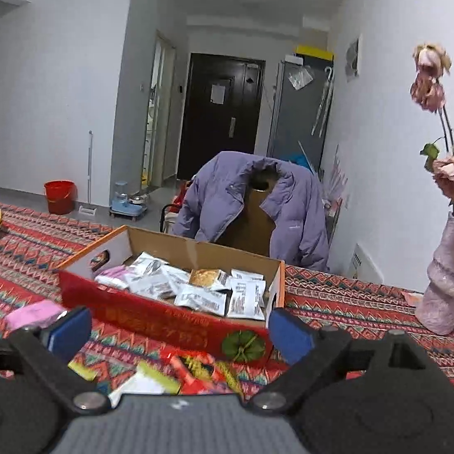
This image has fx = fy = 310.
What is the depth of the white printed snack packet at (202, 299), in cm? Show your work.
Actual span: about 8.1 cm
Edge pixels: (178, 293), (225, 305)
Span in the image = sqrt((225 - 178)^2 + (305 - 293)^2) = 49 px
Distance from the camera = focal length * actual span / span in the image = 310 * 8.1 / 49 = 51.2 cm
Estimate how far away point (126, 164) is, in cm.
322.1
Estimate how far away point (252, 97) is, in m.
4.282
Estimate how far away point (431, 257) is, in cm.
70.6
